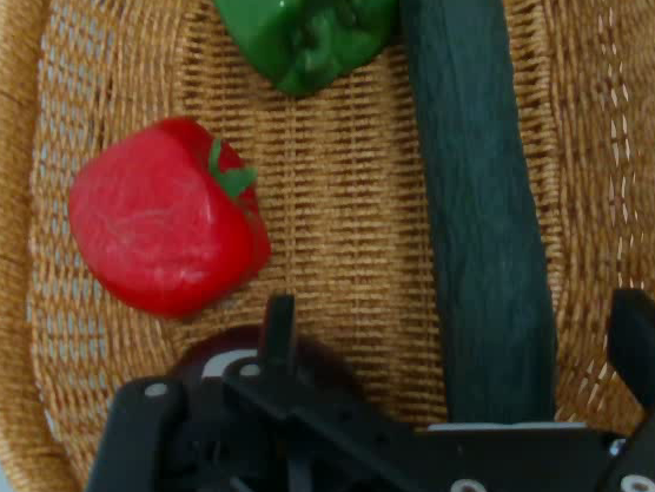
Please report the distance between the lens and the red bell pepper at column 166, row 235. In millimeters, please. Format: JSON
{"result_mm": 258}
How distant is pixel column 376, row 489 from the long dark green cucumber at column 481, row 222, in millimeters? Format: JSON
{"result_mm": 132}
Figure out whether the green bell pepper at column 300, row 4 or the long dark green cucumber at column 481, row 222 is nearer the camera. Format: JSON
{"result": "long dark green cucumber"}
